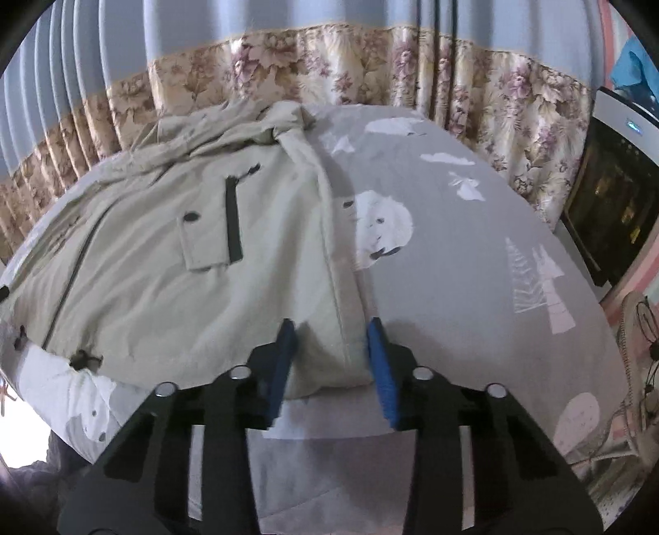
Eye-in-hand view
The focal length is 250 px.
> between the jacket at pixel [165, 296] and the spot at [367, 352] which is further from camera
jacket at pixel [165, 296]
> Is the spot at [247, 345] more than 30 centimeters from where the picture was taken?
no
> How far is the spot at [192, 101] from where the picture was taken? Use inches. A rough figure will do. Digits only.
22
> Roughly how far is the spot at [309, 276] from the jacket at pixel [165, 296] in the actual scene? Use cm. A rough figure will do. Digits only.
10
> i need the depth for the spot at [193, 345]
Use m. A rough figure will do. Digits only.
0.12
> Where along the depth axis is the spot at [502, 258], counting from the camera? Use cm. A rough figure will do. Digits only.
17
